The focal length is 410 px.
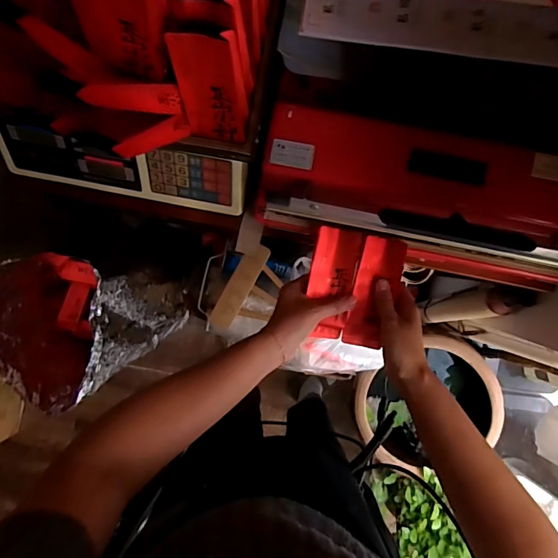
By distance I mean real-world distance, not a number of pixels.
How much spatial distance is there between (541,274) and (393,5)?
14.11 inches

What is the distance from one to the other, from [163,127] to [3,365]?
0.82 meters

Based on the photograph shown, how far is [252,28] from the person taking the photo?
1.144ft

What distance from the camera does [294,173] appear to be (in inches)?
18.87

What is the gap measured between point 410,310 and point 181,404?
268mm

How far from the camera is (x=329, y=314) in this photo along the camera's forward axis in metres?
0.48

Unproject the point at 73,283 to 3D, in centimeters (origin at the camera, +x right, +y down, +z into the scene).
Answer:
(-54.3, 1.1, 109.6)

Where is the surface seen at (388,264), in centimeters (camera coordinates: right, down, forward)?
(13.1, -1.7, 48.0)

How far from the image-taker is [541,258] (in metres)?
0.46

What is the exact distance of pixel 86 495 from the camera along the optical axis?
319 millimetres

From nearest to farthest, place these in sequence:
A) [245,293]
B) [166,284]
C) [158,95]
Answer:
[158,95] < [245,293] < [166,284]

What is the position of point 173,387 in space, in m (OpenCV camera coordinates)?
(-0.100, 0.102, 0.396)

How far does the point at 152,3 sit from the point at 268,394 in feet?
3.92

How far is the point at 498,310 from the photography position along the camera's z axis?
688 mm

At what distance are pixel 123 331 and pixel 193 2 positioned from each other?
0.78 metres

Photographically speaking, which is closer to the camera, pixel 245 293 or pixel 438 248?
pixel 438 248

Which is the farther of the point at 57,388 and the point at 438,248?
the point at 57,388

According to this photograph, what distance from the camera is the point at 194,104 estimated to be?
375 mm

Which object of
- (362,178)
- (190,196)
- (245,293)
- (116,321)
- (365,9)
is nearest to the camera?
(365,9)

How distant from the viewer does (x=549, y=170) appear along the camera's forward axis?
44.4 centimetres

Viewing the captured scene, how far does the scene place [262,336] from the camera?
45.5 centimetres

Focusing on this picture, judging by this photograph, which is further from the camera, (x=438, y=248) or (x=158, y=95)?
(x=438, y=248)

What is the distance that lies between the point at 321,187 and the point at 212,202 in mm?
150
